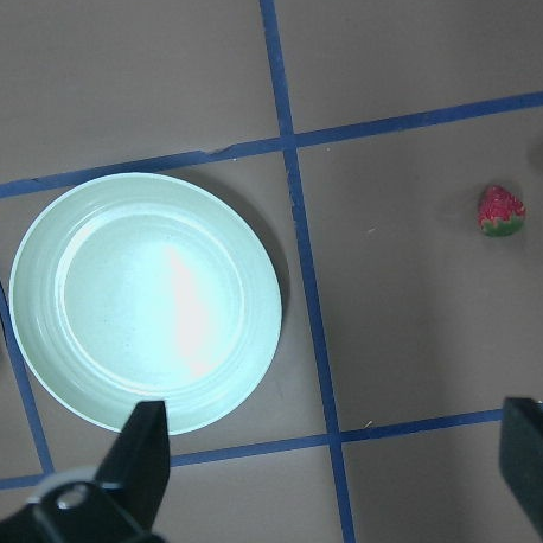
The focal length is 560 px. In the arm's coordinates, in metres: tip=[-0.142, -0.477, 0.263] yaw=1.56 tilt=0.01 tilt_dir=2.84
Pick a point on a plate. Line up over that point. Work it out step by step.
Plate: at (144, 298)
Going straight down, the gripper lands at: (316, 257)
Error right in the image: about -0.132 m
Error up in the image: about -0.028 m
Image right, in the arm's axes = (cos(yaw), sin(yaw)) = (cos(1.56), sin(1.56)) = (0.011, 1.000)
Image up, in the arm's axes = (-sin(yaw), cos(yaw)) = (-1.000, 0.011)
Move = error right * image right + error up * image up = -0.132 * (0.011, 1.000) + (-0.028) * (-1.000, 0.011) = (0.027, -0.132) m
Target = tip + move = (-0.142, -0.477) + (0.027, -0.132) = (-0.115, -0.609) m
Distance to move = sqrt(0.027^2 + (-0.132)^2) = 0.135 m
Lined up to begin with (within 0.02 m)? 0.135 >= 0.02, so no
